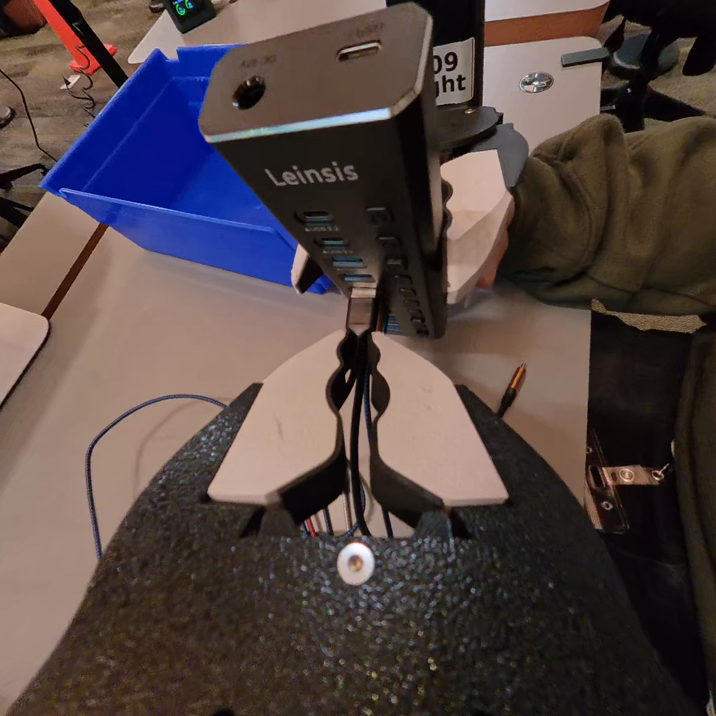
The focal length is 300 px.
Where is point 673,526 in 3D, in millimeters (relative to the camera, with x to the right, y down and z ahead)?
(212, 113, 202)

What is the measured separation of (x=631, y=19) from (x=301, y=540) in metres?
1.298

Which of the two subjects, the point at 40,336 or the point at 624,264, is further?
the point at 40,336

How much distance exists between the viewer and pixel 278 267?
27.1cm

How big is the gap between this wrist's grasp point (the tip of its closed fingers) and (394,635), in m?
0.113

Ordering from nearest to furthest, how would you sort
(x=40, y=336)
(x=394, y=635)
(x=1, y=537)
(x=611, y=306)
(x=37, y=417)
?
(x=394, y=635) → (x=611, y=306) → (x=1, y=537) → (x=37, y=417) → (x=40, y=336)

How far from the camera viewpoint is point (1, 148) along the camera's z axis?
213.8 centimetres

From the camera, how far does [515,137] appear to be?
14.8 cm

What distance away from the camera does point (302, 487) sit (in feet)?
0.215

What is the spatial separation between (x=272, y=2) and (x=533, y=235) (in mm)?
661

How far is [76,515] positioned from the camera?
274 mm

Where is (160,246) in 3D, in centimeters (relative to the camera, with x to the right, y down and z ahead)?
(-22.5, -12.7, 34.2)

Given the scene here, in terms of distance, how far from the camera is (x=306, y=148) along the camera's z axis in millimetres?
67

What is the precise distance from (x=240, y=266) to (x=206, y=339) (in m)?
0.085

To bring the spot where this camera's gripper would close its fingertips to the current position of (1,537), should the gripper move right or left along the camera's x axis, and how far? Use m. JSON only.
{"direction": "left", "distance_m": 0.333}

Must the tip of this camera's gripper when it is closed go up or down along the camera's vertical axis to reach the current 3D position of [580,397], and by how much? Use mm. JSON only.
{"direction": "down", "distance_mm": 40}

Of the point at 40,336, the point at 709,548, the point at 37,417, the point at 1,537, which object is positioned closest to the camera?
the point at 709,548

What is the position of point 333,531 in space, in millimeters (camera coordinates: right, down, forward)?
(-18, 130, 226)

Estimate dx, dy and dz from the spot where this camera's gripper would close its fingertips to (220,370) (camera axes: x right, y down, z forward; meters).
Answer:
(-0.136, 0.023, 0.155)

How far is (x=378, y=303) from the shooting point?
0.134 meters

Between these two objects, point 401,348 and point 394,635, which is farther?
point 401,348

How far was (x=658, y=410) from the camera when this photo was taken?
0.767ft

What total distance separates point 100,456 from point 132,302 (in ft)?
0.573

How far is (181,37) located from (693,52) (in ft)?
4.058

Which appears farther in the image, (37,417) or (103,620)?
(37,417)

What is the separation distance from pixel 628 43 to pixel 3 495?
2.147 meters

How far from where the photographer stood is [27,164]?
197.7cm
